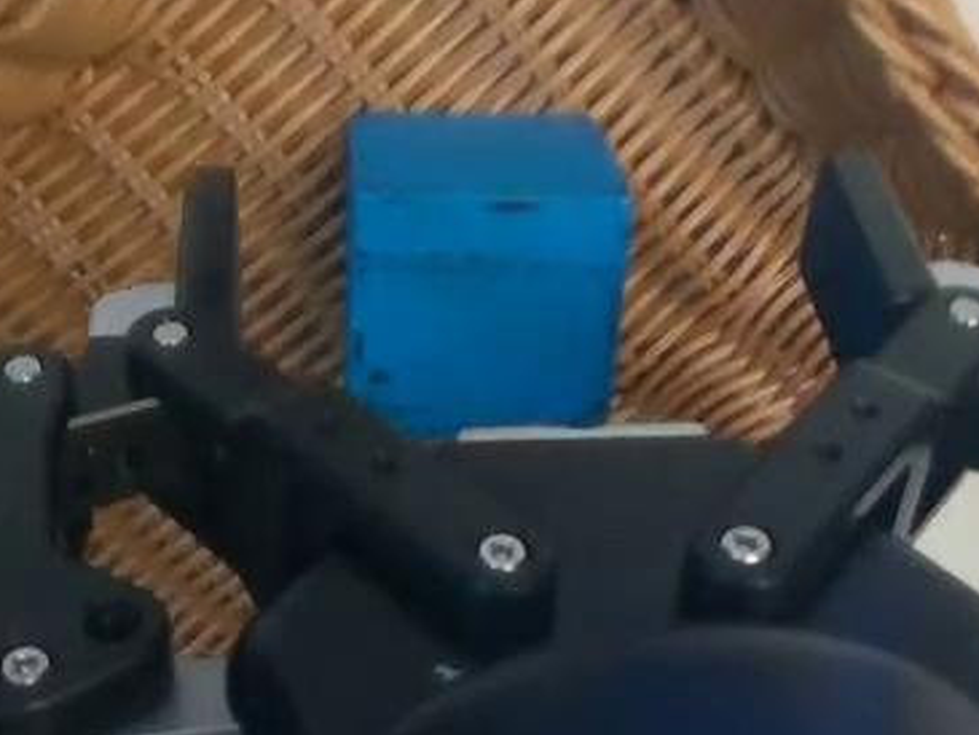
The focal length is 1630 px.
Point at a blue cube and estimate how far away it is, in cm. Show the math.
Location: (489, 221)
Edges: (350, 273), (624, 277)
Size in pixels = sqrt((624 - 350)^2 + (277 - 273)^2) = 274 px
True size ≈ 4.8 cm
Depth = focal length * true size / size in pixels = 1630 * 4.8 / 274 = 28.6 cm
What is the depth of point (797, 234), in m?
0.346
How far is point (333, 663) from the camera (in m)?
0.135
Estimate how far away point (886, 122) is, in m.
0.296
